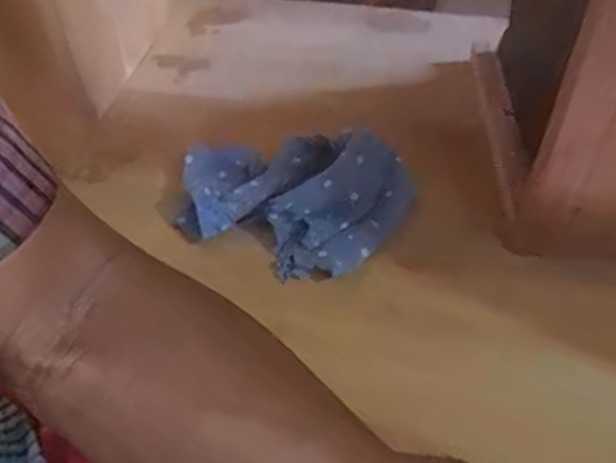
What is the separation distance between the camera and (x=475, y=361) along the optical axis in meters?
0.459

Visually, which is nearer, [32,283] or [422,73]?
[32,283]

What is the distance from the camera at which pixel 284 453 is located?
0.213m

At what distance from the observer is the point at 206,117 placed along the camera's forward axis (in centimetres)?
60.1

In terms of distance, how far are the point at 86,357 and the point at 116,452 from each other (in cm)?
3.4

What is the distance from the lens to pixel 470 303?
1.594 feet

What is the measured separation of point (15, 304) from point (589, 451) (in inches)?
13.78

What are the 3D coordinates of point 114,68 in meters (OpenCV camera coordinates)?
(-0.195, -0.164, 0.642)

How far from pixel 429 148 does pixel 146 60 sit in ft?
1.060

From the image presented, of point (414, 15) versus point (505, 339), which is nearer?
point (505, 339)

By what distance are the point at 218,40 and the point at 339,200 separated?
12.44 inches

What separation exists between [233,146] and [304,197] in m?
0.108

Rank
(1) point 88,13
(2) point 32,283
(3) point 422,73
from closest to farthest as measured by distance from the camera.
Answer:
1. (2) point 32,283
2. (1) point 88,13
3. (3) point 422,73

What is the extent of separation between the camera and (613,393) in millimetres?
435

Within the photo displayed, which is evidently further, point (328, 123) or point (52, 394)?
point (328, 123)

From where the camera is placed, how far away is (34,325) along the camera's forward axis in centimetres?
22.0

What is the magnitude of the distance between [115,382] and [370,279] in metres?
0.302

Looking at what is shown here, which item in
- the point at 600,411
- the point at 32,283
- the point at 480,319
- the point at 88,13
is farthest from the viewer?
the point at 88,13

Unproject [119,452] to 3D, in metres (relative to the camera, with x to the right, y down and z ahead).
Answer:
(-0.065, 0.075, 0.224)

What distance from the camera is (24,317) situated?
21.8cm

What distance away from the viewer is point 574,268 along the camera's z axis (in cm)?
53.1

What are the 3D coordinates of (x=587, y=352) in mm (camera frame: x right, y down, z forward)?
(191, 82, 456)

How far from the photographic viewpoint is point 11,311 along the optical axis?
216 millimetres
